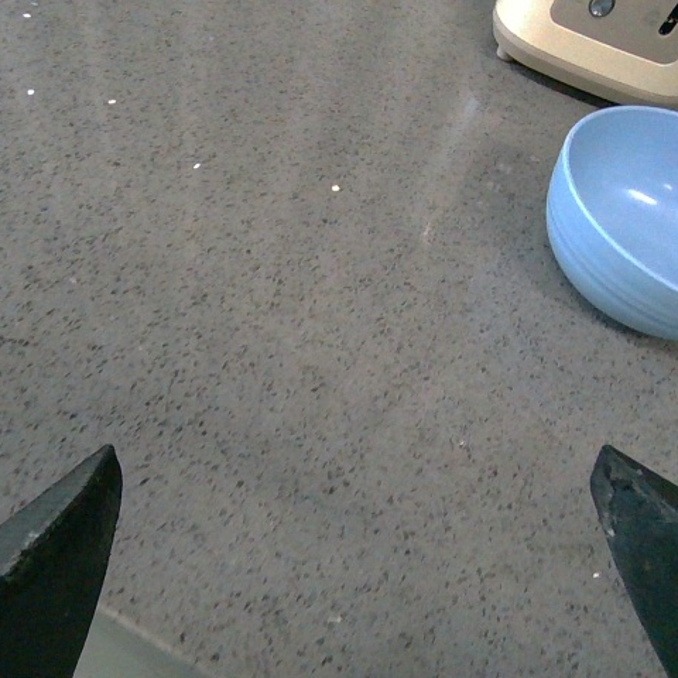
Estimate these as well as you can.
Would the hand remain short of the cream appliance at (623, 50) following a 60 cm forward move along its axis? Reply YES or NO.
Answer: NO
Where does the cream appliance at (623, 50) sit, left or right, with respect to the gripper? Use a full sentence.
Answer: To line up with the cream appliance at (623, 50), the gripper must shift right.
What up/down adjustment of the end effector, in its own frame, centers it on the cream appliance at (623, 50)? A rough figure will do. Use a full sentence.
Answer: The up/down move of the end effector in its own frame that lines it up with the cream appliance at (623, 50) is 6 cm up.
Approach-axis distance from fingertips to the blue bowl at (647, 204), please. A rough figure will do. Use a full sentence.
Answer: Along where the gripper points, the separation between its tips and the blue bowl at (647, 204) is 24 cm.
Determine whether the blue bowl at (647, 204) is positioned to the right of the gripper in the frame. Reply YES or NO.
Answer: YES
